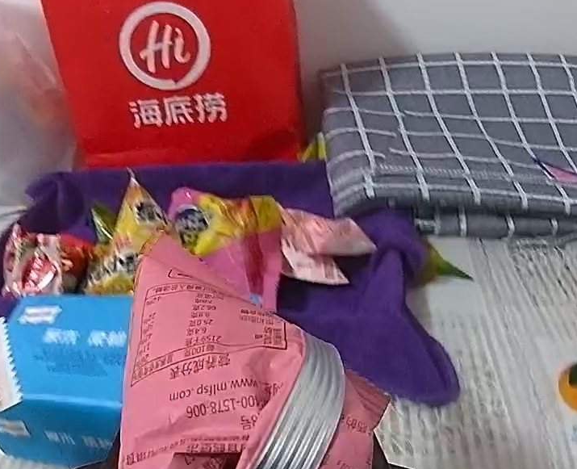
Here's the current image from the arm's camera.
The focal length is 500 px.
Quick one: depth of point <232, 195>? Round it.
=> 47 cm
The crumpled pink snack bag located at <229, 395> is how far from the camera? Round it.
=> 9 cm
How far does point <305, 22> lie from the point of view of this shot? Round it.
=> 53 cm
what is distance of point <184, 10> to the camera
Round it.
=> 40 cm
